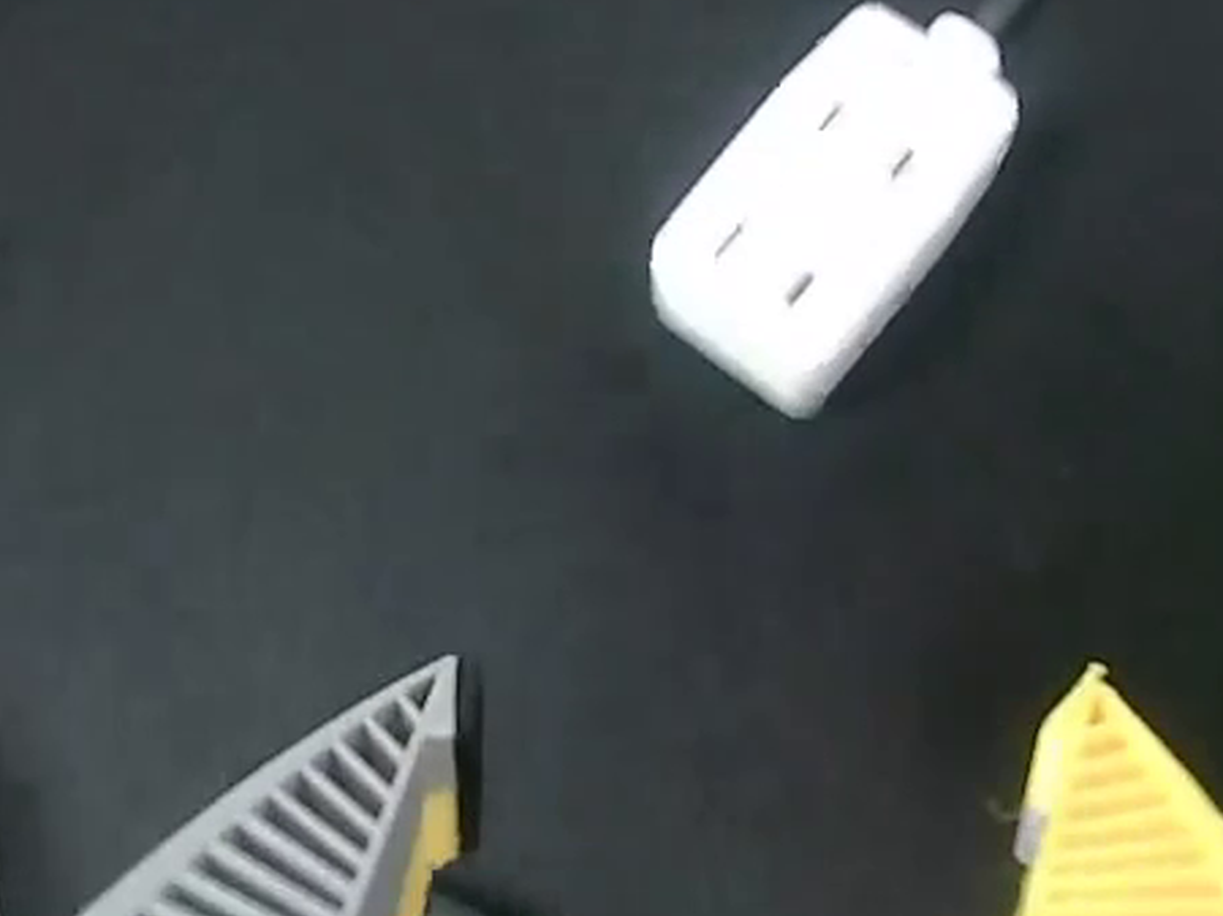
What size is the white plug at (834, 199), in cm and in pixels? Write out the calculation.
Physical size ≈ 6.1 cm
Endpoints: (710, 355), (975, 24)
Apparent size = √((975 − 710)² + (355 − 24)²) = 424 px
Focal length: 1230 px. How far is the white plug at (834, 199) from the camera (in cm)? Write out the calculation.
Depth = focal length × physical size ÷ apparent size = 1230 × 6.1 ÷ 424 = 17.7 cm
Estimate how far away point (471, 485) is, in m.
0.192
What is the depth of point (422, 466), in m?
0.194
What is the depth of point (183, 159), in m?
0.211
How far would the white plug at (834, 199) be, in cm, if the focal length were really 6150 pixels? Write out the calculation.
Depth = focal length × physical size ÷ apparent size = 6150 × 6.1 ÷ 424 = 88.5 cm
